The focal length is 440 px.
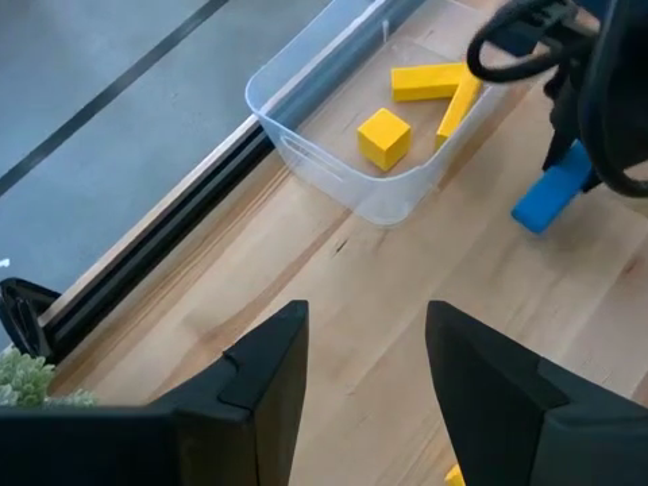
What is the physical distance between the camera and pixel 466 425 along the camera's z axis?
0.270 feet

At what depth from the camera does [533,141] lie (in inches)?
13.59

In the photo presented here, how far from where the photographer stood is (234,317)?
324mm

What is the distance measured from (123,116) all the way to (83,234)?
499 mm

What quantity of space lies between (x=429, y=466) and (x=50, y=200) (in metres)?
1.698

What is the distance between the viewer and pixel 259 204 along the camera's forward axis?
14.24 inches

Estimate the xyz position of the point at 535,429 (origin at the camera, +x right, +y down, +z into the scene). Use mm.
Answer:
(30, 27, 61)

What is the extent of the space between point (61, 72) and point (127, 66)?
0.989 ft

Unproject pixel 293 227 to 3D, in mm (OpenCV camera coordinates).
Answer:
(-24, -12, 348)

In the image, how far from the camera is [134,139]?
163.1 centimetres

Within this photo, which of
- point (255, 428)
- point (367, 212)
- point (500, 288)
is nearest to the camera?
point (255, 428)

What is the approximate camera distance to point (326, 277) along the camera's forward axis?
12.82 inches

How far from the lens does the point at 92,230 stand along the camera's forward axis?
148.9 centimetres

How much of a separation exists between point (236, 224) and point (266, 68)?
12.2cm

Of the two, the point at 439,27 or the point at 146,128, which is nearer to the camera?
the point at 439,27

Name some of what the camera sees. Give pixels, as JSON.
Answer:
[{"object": "clear tray", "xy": [346, 176]}]

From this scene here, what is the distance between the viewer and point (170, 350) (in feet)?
1.054
